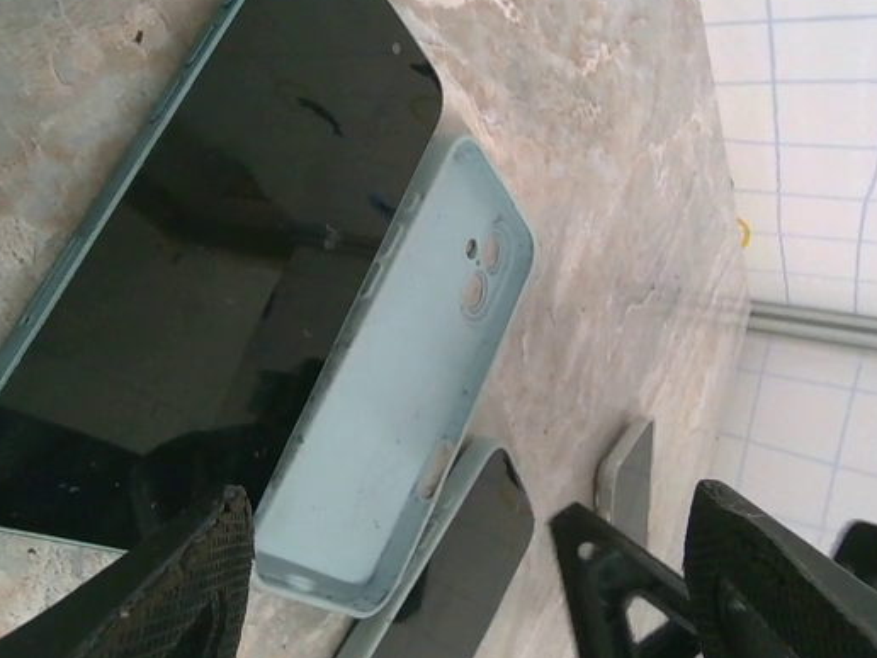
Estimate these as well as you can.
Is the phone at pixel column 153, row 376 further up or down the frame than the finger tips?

Up.

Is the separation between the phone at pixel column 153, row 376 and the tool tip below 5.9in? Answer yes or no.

Yes.

